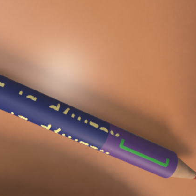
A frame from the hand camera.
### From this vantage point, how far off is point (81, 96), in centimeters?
9.0

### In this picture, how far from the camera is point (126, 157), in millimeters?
86

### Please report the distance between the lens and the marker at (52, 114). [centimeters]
7.8

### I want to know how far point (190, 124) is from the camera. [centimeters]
9.8

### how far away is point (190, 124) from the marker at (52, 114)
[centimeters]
5.8

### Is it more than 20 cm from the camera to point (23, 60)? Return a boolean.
false

